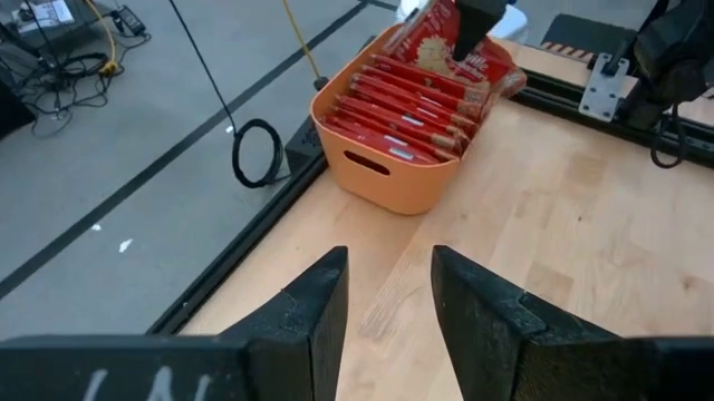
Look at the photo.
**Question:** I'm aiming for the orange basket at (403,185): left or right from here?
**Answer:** right

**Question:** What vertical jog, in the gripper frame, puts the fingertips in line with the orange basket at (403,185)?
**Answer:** 0.064 m down

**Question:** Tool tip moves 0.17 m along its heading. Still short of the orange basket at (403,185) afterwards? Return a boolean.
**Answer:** true

